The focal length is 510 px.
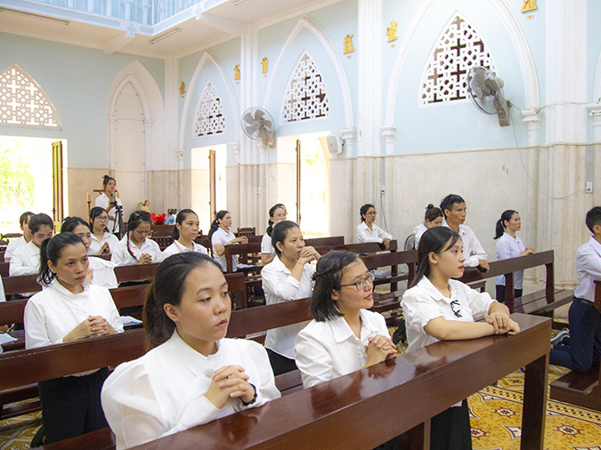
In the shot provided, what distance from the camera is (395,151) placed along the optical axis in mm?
8311

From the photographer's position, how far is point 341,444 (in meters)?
1.43

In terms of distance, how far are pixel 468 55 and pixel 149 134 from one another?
355 inches

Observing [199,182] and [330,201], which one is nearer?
[330,201]

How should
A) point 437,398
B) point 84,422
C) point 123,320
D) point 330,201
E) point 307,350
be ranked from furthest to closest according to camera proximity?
1. point 330,201
2. point 123,320
3. point 84,422
4. point 307,350
5. point 437,398

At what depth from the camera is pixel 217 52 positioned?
476 inches

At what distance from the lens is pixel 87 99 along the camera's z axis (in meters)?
12.5

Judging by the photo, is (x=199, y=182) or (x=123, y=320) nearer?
(x=123, y=320)

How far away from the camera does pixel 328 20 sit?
31.0ft

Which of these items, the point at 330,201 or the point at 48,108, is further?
the point at 48,108

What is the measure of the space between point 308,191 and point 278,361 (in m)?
13.7

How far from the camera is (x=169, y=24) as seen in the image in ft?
37.3

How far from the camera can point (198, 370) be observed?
1.59 metres

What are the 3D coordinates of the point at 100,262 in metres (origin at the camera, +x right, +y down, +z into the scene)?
(-1.54, 0.29, 3.94)

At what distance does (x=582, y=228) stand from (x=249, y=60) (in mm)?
7537

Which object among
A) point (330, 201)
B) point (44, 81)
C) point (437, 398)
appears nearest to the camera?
point (437, 398)

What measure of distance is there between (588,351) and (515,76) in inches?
166

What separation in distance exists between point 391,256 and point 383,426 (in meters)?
3.91

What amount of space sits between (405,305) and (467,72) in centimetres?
562

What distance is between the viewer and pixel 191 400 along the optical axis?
1523 mm

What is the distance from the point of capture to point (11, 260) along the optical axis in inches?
186

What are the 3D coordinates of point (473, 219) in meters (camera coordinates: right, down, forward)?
(2.50, -0.08, 7.38)

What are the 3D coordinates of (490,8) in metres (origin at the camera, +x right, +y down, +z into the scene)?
(2.63, -3.01, 7.08)
